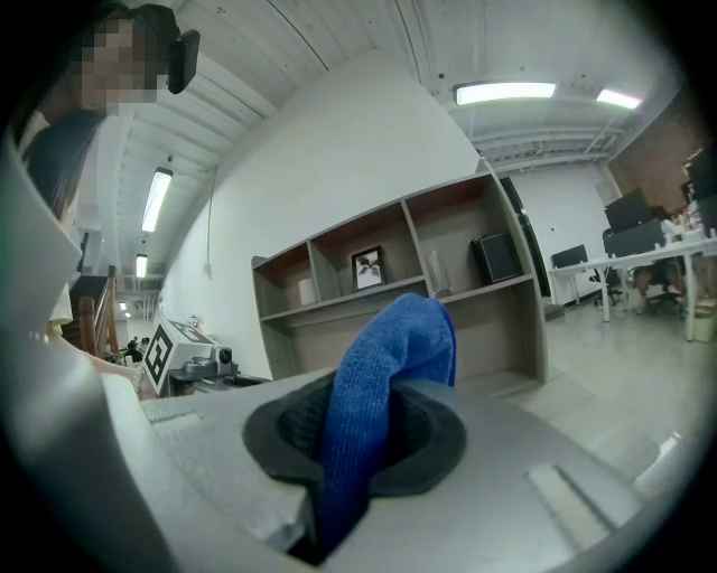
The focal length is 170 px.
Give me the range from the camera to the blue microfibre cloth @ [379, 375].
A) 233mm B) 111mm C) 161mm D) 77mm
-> D
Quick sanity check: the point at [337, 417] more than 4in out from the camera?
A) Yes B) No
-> B
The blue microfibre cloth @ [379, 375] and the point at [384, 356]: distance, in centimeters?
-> 1.0cm
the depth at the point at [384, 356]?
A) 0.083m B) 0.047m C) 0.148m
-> A
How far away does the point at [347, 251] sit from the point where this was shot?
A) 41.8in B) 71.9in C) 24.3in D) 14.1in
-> C
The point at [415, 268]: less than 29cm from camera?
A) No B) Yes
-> A
